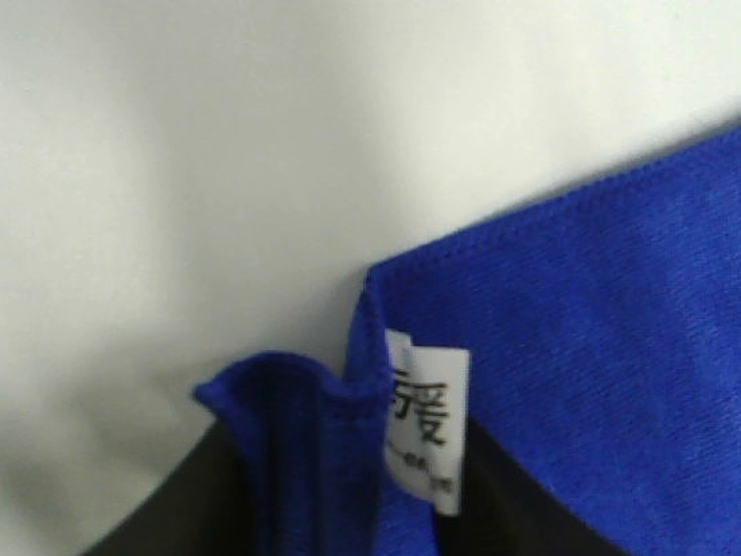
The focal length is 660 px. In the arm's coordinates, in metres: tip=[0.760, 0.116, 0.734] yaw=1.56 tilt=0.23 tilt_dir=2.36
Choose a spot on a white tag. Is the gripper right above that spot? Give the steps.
White tag: pixel (428, 423)
Going straight down, the gripper lands at: (338, 468)
Gap right in the image ≈ 0.010 m
Gap up in the image ≈ 0.016 m
Image right, in the arm's axes = (cos(yaw), sin(yaw)) = (cos(1.56), sin(1.56)) = (0.011, 1.000)
Image up, in the arm's axes = (-sin(yaw), cos(yaw)) = (-1.000, 0.011)
Move = gap right * image right + gap up * image up = 0.010 * (0.011, 1.000) + 0.016 * (-1.000, 0.011) = (-0.016, 0.010) m
Target = tip + move = (0.760, 0.116) + (-0.016, 0.010) = (0.744, 0.126) m
Length of the move = sqrt((-0.016)^2 + 0.010^2) = 0.019 m
Lined up (within 0.02 m)? 0.019 < 0.02, so yes
